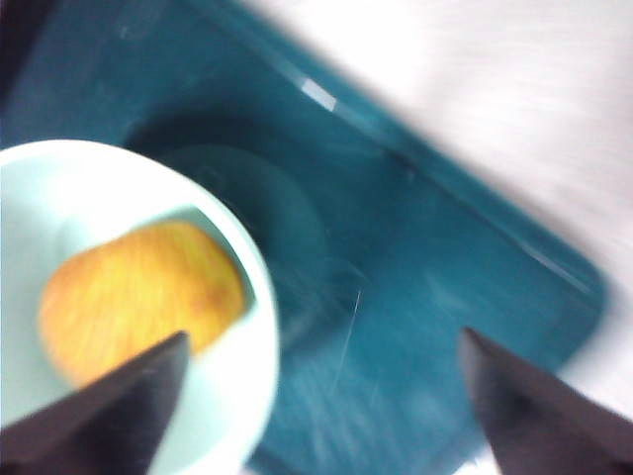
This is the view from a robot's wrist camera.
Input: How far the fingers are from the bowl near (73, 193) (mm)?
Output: Something like 105 mm.
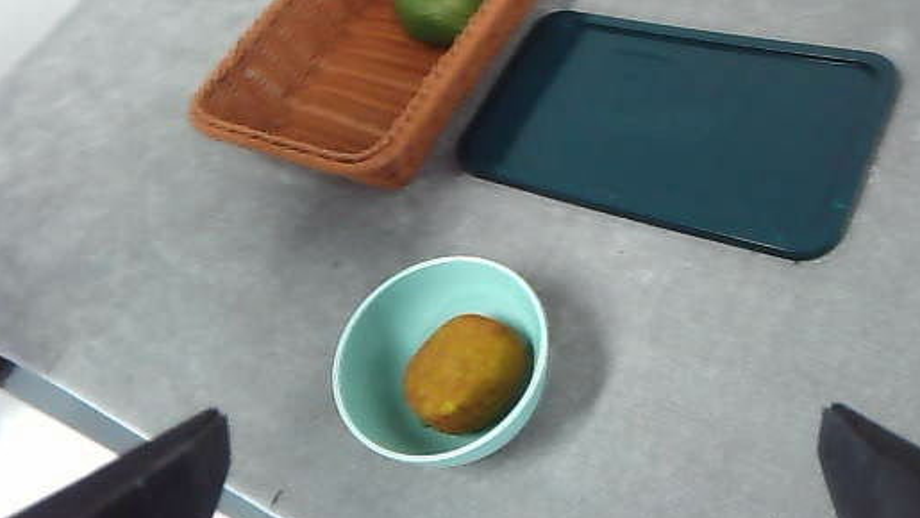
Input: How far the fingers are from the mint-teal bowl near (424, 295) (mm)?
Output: Something like 366 mm.
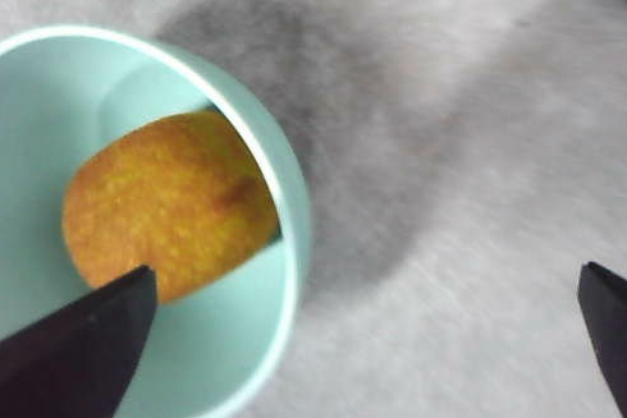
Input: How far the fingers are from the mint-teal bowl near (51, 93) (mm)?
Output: Something like 130 mm.
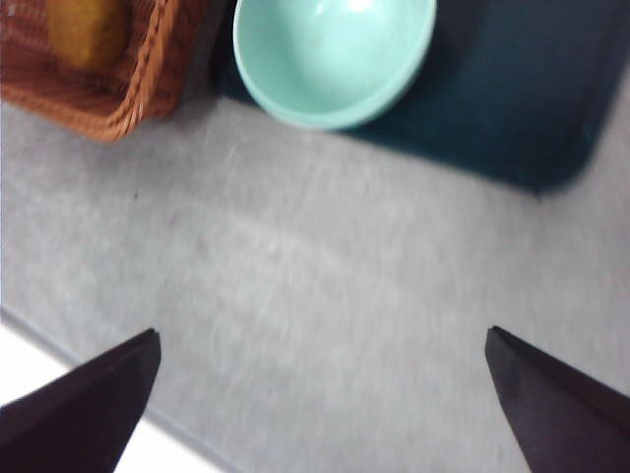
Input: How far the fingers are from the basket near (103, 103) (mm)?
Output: Something like 299 mm.
